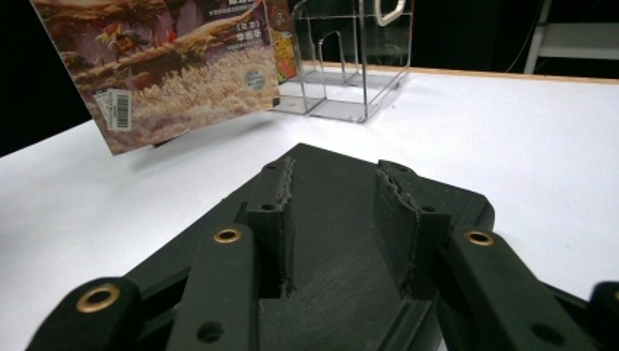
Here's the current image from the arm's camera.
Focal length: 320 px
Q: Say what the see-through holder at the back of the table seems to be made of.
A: Clear plastic or acrylic
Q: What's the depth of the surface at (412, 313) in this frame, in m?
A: 0.135
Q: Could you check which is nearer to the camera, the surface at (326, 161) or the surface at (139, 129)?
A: surface at (326, 161)
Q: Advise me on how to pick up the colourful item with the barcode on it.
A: Grip it gently by an edge so it doesn't bend or crease.
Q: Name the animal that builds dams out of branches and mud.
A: The beaver
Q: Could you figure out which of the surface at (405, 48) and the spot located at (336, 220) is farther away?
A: surface at (405, 48)
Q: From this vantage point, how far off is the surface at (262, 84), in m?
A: 0.379
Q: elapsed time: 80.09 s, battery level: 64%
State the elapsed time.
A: 80.09 s
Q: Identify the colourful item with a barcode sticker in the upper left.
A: It looks like a book or magazine with an illustrated cover.
